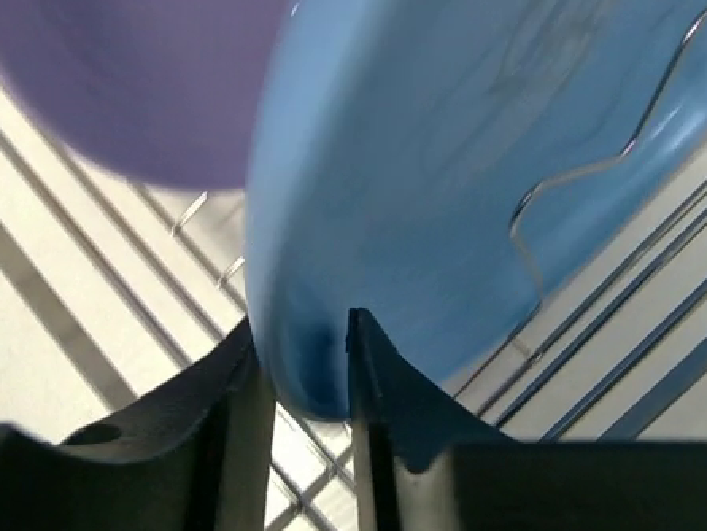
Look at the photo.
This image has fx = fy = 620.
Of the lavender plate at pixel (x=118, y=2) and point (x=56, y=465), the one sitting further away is the lavender plate at pixel (x=118, y=2).
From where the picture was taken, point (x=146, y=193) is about 27 cm away.
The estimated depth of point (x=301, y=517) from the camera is 25 cm.
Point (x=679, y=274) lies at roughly 23 cm from the camera.
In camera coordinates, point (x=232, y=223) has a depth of 26 cm.
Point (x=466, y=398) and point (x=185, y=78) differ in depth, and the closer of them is point (x=466, y=398).
